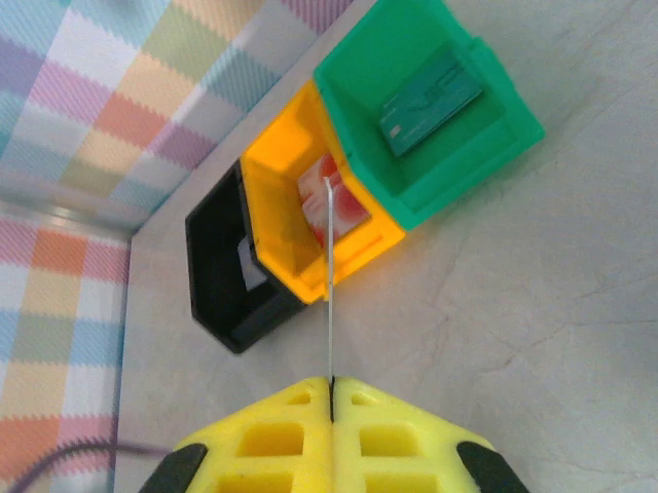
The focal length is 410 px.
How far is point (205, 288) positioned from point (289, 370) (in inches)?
5.22

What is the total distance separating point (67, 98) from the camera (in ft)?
1.952

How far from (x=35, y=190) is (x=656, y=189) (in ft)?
2.974

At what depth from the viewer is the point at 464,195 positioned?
330mm

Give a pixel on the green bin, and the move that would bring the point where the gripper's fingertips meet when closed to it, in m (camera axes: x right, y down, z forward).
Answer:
[483, 135], offset (0.110, -0.114, 0.188)

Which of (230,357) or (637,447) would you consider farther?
(230,357)

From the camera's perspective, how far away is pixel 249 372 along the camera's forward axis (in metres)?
0.468

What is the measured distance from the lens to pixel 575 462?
0.235 metres

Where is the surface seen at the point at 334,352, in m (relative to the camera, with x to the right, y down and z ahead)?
(0.010, 0.100, 0.385)

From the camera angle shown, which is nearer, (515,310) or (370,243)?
(515,310)

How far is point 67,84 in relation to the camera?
0.577 meters

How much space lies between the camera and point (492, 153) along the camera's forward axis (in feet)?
0.927

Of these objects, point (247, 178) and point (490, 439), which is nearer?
point (490, 439)

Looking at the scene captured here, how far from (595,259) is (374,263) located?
0.177 metres

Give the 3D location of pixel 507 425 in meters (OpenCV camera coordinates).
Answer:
(0.121, 0.118, 0.265)

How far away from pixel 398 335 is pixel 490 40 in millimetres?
269

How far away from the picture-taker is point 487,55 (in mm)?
259

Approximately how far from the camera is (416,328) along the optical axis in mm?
330
